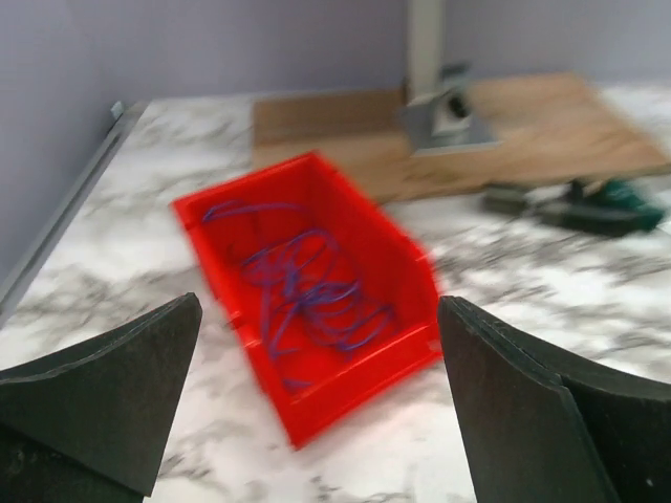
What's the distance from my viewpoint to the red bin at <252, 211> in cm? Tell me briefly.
Close to 32.2cm.

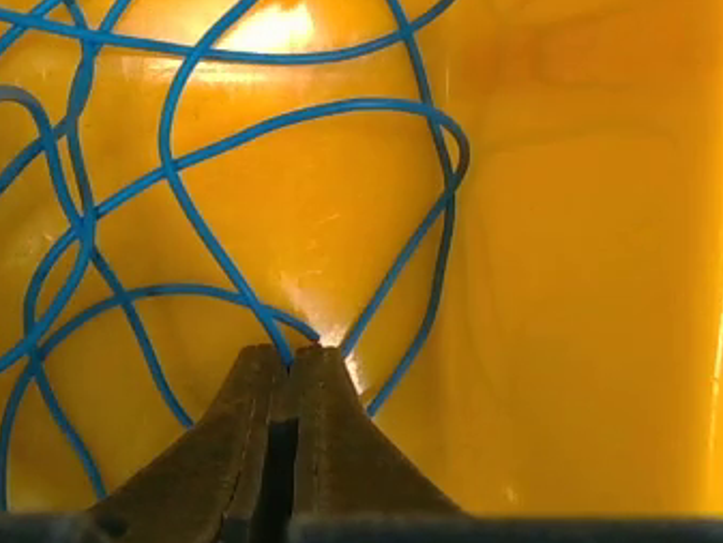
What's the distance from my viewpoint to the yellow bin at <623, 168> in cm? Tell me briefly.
Close to 10.3cm.

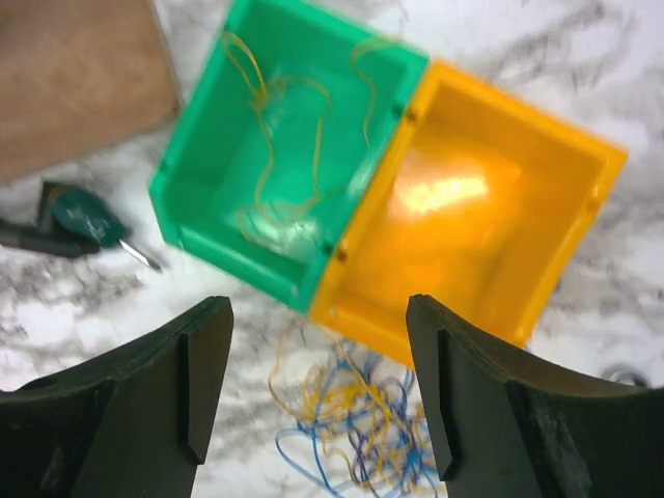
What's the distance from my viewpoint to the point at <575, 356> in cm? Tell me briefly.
Close to 30.3cm.

